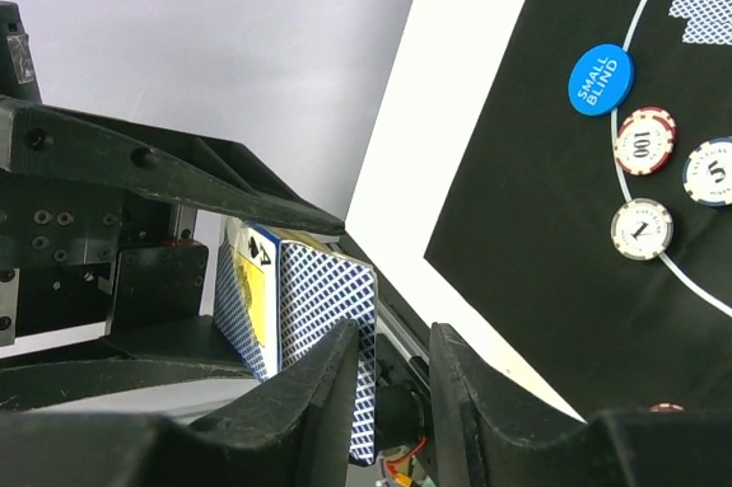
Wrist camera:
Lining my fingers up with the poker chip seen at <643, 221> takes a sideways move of 15.8 cm to the right.
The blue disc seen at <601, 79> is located 29.9 cm from the end effector's fingertips.
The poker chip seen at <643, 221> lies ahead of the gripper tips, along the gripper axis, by 15.0 cm.
